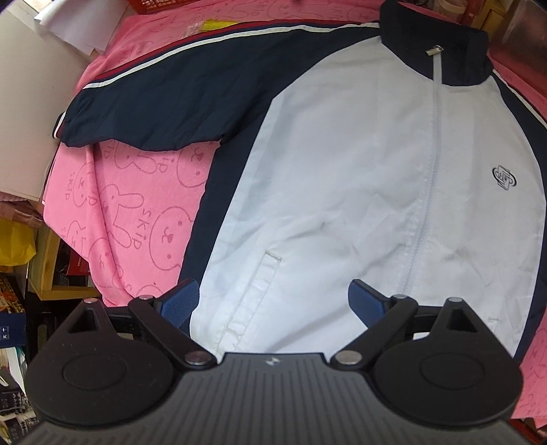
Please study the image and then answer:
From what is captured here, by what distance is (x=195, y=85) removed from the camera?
0.282 metres

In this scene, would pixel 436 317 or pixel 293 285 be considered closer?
pixel 436 317

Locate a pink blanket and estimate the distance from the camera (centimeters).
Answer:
(130,218), 29.0 centimeters

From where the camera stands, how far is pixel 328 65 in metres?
0.244

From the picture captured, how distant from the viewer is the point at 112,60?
0.350 meters

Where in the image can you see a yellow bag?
(13,242)

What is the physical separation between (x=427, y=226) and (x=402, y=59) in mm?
202

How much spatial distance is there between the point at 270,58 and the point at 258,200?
0.171 meters

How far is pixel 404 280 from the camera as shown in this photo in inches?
8.49

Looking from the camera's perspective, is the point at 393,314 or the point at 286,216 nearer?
the point at 393,314

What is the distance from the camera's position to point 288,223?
0.241 m

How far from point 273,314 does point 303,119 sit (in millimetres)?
194

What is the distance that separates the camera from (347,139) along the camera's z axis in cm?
24.1

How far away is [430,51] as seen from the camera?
0.227 m

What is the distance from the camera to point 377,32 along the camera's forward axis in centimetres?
24.5

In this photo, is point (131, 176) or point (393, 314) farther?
point (131, 176)

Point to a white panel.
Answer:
(24, 112)

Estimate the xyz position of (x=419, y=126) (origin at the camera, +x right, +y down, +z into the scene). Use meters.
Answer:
(0.151, -0.103, 0.226)

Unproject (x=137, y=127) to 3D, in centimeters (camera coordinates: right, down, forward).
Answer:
(-18.7, -13.0, 28.8)

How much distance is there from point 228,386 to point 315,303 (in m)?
0.179
